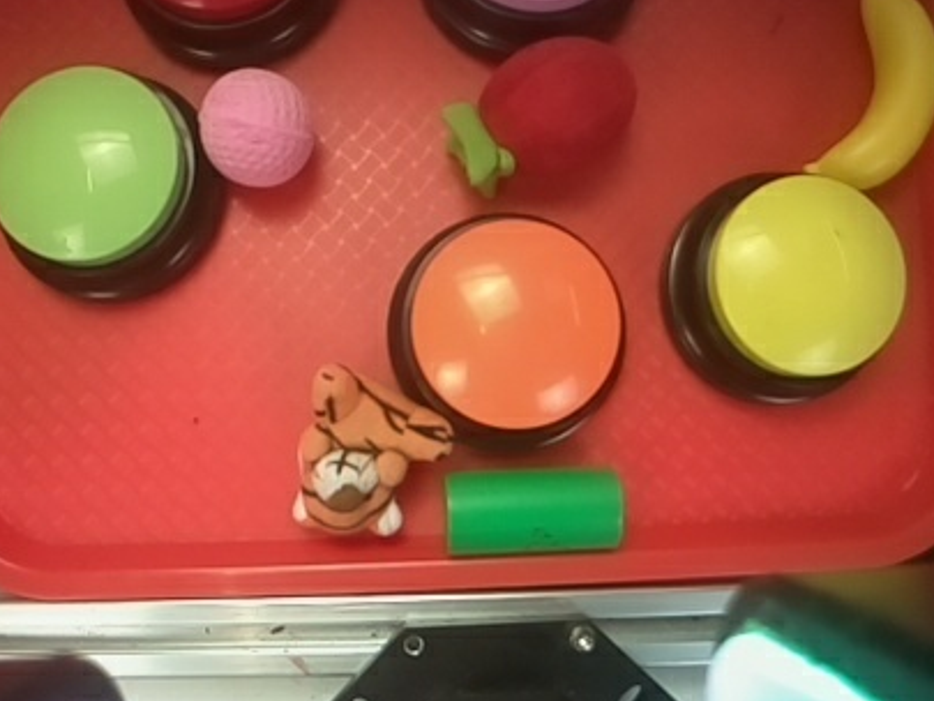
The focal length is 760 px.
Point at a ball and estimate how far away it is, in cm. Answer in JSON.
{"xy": [257, 134], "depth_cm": 25.1}
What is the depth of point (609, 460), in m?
0.285
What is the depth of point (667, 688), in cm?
28.2
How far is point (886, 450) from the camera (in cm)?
28.9
